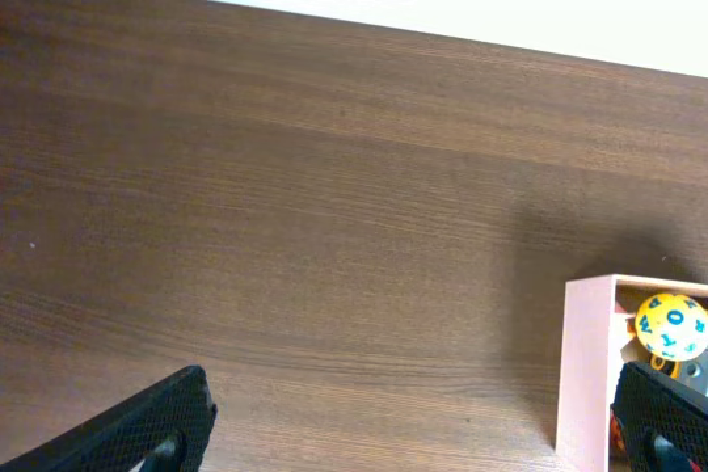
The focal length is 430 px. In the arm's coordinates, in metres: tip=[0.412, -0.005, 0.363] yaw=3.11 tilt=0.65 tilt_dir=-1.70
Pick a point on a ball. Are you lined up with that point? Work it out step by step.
Ball: pixel (671, 319)
Spot straight below the gripper: (392, 333)
Offset right in the picture ≈ 0.261 m
Offset up in the picture ≈ 0.016 m
Picture right, in the arm's axes = (cos(yaw), sin(yaw)) = (cos(3.11), sin(3.11)) = (-1.000, 0.032)
Picture up, in the arm's axes = (-sin(yaw), cos(yaw)) = (-0.032, -1.000)
Move = offset right * picture right + offset up * picture up = 0.261 * (-1.000, 0.032) + 0.016 * (-0.032, -1.000) = (-0.262, -0.008) m
Target = tip + move = (0.412, -0.005) + (-0.262, -0.008) = (0.150, -0.013) m
Distance to move = sqrt((-0.262)^2 + (-0.008)^2) = 0.262 m
Lined up (within 0.02 m)? 0.262 >= 0.02, so no
